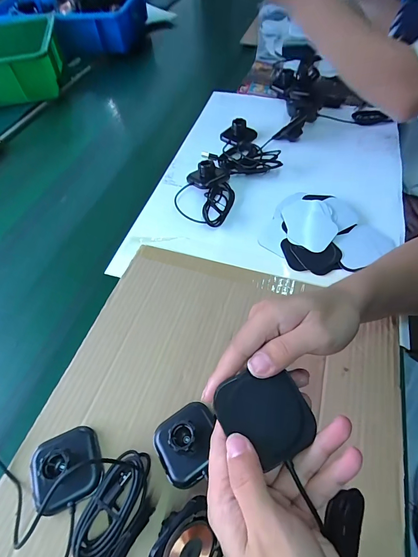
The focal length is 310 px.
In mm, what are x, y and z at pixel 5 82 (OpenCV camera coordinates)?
(-440, -423, 663)

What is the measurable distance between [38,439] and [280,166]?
1.593 feet

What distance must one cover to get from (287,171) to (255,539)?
1.558 feet

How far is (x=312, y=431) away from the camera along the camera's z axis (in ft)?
0.675

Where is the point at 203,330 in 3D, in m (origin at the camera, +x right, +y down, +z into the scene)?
(-0.006, 0.062, 0.365)

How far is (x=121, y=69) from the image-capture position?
90.8 cm

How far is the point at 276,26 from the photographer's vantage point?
0.812 m

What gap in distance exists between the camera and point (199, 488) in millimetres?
268

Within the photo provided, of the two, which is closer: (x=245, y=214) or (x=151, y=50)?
(x=245, y=214)

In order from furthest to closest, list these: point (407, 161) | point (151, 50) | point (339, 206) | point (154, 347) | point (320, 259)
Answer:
point (151, 50) → point (407, 161) → point (339, 206) → point (320, 259) → point (154, 347)

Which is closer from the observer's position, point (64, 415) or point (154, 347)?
point (64, 415)

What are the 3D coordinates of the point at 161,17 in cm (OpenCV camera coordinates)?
(-16.5, -90.5, 106.5)

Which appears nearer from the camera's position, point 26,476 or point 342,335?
point 342,335

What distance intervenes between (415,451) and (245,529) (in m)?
0.346

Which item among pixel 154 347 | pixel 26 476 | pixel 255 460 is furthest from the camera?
pixel 154 347

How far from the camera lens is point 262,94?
0.684m

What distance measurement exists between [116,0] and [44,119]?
1.407 feet

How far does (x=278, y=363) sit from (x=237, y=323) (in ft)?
0.488

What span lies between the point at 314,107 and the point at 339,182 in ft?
0.680

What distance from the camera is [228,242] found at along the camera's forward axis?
17.21 inches

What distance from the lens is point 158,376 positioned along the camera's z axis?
335 mm

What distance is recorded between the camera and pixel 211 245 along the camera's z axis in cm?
43.5

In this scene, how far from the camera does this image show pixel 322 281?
394mm
